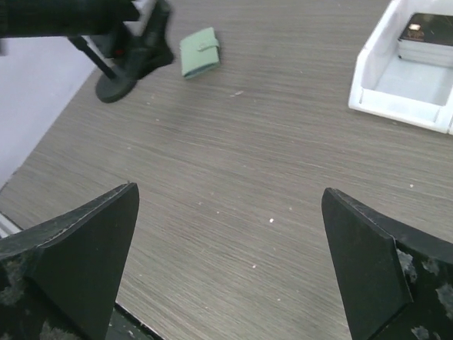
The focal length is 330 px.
Question: Does aligning the hand with the dark credit card located at 434,28 involve moving right? (yes/no)
Answer: Yes

Question: How far ahead of your fingertips is the dark credit card located at 434,28, counting only the way the gripper faces?
Answer: Around 323 mm forward.

